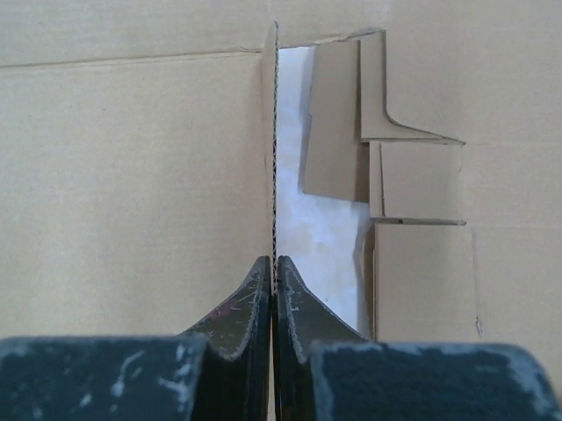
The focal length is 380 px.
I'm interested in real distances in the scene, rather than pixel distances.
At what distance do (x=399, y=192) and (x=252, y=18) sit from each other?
0.15 m

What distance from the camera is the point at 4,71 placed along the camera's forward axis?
236 mm

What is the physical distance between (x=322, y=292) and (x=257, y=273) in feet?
0.53

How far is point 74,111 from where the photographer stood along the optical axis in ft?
0.76

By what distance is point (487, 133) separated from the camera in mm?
267

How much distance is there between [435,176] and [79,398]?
0.26 m

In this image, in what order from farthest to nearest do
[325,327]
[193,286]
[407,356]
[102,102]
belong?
[102,102] > [193,286] > [325,327] > [407,356]

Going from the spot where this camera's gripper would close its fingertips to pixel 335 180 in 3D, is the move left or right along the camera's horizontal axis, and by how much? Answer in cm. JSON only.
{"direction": "right", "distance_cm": 4.3}

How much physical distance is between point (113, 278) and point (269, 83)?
0.472ft

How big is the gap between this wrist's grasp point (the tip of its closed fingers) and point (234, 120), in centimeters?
11.1

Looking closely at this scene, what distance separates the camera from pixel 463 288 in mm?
236

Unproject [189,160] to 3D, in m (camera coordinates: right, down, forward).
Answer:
(-0.053, -0.029, 0.222)

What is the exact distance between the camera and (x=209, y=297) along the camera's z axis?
203 millimetres

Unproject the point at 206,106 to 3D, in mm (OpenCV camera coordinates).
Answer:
(-44, -62, 229)

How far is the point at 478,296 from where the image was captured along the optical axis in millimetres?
240

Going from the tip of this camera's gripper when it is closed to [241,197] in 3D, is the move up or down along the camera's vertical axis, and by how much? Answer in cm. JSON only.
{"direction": "up", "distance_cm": 2.9}

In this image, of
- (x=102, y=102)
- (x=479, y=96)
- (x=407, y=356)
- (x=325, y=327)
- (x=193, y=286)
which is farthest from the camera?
(x=479, y=96)

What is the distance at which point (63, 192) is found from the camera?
22.1 cm

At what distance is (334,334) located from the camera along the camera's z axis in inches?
3.07

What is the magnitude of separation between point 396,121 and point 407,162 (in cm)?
3.2

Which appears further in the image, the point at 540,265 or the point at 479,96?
the point at 479,96

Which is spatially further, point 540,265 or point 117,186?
point 540,265

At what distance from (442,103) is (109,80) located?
22.5cm

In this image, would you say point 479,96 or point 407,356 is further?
point 479,96

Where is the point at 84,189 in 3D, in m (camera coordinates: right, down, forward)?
(-0.114, -0.012, 0.221)

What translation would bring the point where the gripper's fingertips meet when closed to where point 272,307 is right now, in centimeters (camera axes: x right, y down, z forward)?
(0.0, 0.5, -4.4)

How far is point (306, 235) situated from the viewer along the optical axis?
0.947ft
